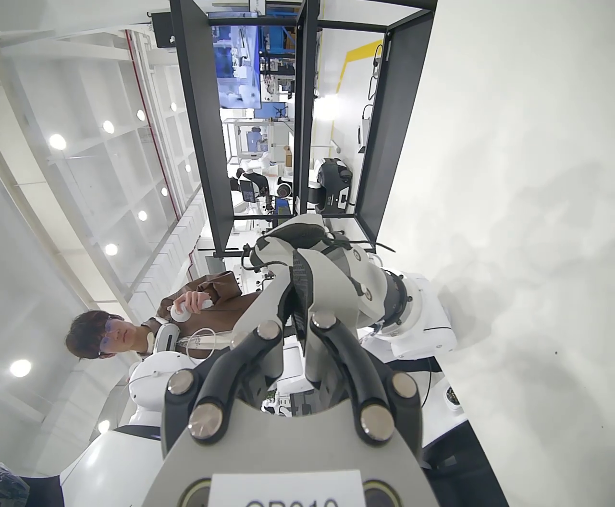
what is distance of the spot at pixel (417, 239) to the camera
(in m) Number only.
0.387

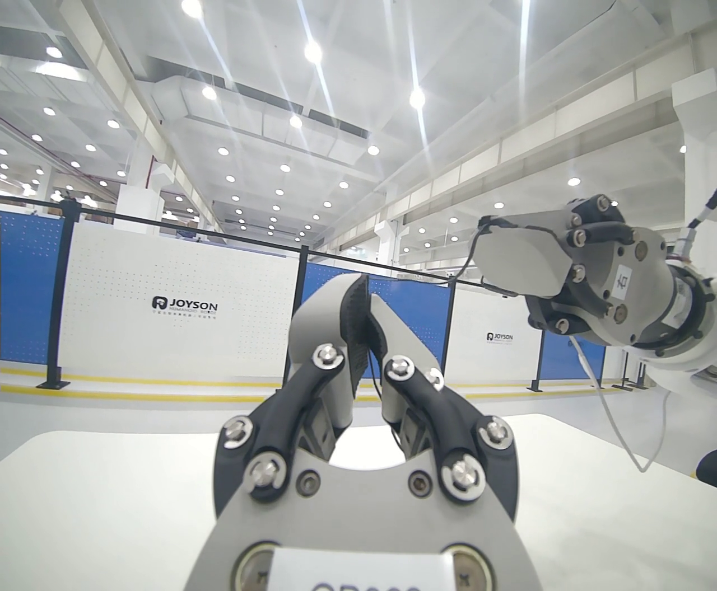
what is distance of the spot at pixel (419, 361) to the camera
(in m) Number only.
0.092

